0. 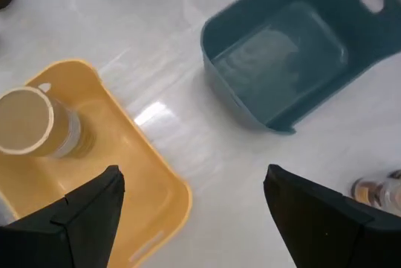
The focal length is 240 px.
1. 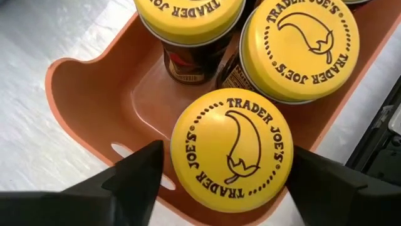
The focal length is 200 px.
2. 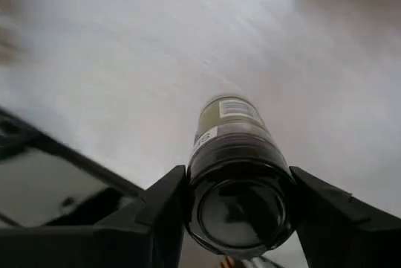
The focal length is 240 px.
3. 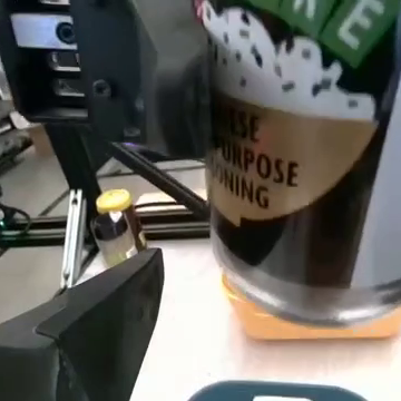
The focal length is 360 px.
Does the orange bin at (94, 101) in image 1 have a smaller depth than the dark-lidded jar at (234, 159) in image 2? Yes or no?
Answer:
no
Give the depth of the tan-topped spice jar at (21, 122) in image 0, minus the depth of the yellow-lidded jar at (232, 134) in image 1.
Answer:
5.1 in
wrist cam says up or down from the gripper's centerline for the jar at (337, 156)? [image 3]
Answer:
up
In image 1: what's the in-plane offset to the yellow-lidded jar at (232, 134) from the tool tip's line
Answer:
right by 0.0 in / up by 0.8 in
